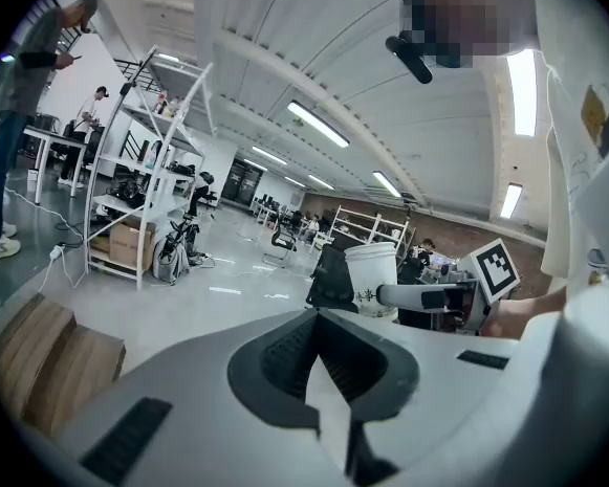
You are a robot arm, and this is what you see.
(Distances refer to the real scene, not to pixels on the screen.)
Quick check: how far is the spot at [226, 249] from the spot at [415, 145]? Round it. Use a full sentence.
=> As the crow flies, the spot at [226, 249] to the spot at [415, 145] is 3.8 meters.
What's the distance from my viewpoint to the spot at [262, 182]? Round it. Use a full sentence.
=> The camera sees the spot at [262, 182] at a depth of 4.8 meters.
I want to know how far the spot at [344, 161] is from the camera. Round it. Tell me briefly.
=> The scene depth at the spot at [344, 161] is 3.8 meters.
